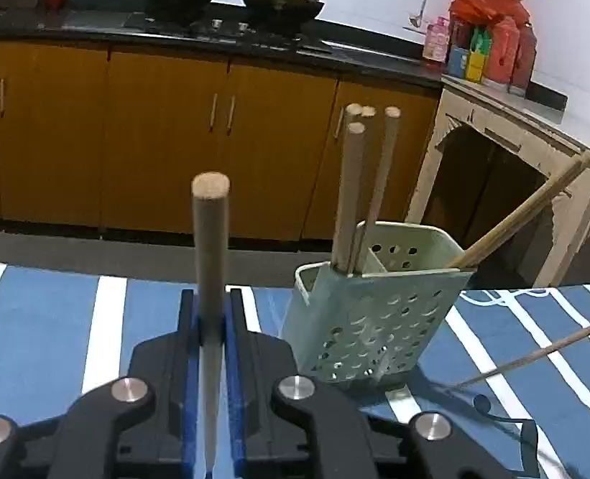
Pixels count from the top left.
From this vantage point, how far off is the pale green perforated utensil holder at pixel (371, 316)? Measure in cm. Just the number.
31.6
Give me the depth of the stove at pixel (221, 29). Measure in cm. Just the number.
141.3
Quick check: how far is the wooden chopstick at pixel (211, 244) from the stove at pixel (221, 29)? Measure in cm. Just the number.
153.0
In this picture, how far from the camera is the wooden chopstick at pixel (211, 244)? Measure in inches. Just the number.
3.6
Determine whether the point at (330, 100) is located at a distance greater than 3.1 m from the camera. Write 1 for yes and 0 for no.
0
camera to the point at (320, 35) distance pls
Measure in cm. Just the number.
186.2
